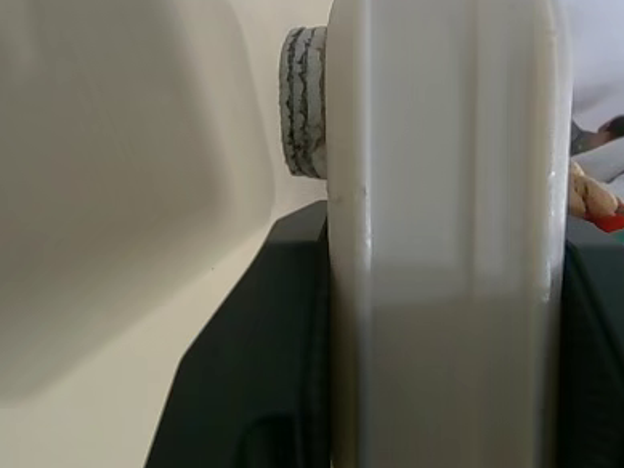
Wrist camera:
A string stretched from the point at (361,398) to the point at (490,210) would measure 1.0 inches.
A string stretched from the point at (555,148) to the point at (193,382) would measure 1.7 inches.
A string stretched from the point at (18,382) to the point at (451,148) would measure 3.7 inches.
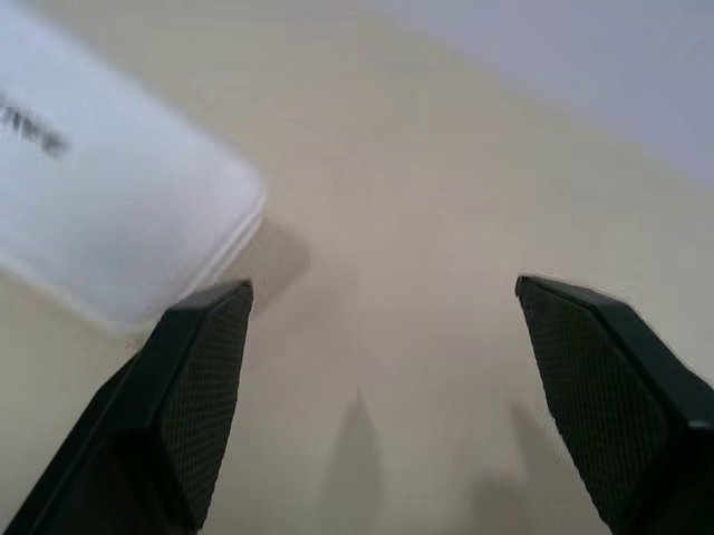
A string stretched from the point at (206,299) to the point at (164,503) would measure 1.3 inches.
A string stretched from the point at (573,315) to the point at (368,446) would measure 4.0 inches.
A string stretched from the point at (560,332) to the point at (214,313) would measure 2.5 inches.
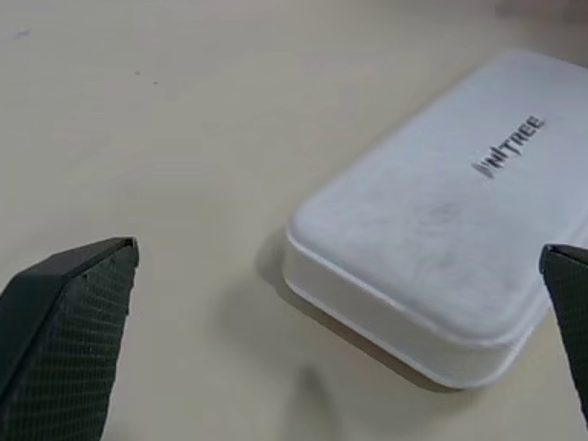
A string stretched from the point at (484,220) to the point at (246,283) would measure 3.0 inches.
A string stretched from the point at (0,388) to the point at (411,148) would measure 6.4 inches.
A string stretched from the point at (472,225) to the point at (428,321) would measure 1.5 inches.
